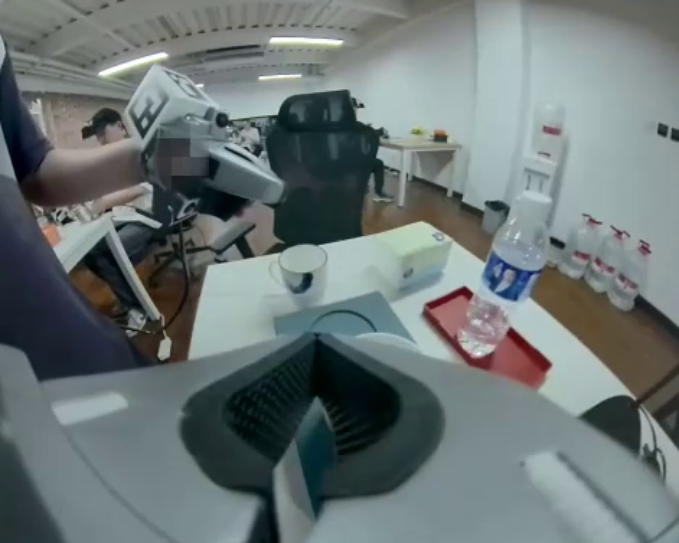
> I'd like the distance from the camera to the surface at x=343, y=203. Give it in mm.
The surface at x=343, y=203 sits about 899 mm away.
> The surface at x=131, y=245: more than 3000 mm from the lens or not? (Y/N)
N
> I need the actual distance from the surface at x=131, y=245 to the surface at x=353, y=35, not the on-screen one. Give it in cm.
Best guess: 442.0 cm.
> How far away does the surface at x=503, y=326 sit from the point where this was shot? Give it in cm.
24.8 cm or so.
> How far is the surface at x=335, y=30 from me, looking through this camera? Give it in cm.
Roughly 227.7 cm.
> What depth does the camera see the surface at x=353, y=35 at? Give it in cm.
239.4 cm or so.
